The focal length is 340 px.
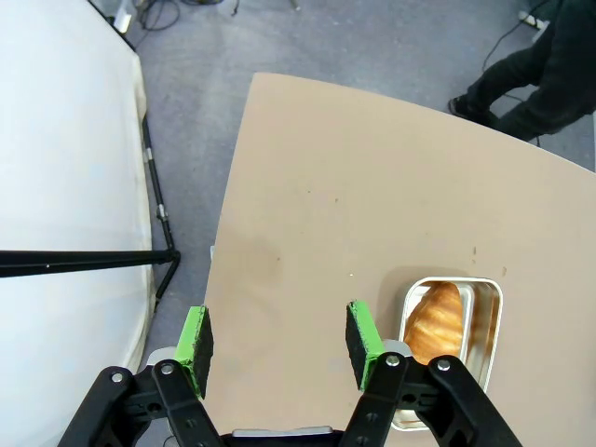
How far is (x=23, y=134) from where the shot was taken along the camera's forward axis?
2.337ft

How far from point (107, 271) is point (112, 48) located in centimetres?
104.1

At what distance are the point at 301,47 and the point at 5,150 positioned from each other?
58.28 inches

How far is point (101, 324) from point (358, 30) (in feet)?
6.202

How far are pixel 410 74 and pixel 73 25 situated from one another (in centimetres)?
161.4

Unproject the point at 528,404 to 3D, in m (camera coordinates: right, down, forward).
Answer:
(0.364, 0.266, 0.377)

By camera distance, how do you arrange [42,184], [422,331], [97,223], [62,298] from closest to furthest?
[422,331] < [42,184] < [62,298] < [97,223]

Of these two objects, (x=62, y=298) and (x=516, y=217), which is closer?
(x=516, y=217)

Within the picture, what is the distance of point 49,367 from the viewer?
0.783 meters

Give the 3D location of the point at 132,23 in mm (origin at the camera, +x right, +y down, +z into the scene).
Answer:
(-986, -1292, 1670)

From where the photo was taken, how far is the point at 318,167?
403 mm

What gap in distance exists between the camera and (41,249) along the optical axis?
78.4cm

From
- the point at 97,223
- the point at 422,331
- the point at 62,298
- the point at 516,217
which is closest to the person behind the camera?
the point at 422,331

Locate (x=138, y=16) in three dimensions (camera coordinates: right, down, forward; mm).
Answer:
(-960, -1351, 1677)

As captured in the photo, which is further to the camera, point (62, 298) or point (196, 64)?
point (196, 64)

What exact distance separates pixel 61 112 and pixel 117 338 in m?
0.889

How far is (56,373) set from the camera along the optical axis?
2.649ft

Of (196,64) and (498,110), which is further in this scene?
(196,64)

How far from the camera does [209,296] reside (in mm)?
393

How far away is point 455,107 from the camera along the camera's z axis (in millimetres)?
1495

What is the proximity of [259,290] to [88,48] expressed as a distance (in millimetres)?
1324

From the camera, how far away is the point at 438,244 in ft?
1.295

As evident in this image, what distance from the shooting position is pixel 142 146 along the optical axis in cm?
158.3
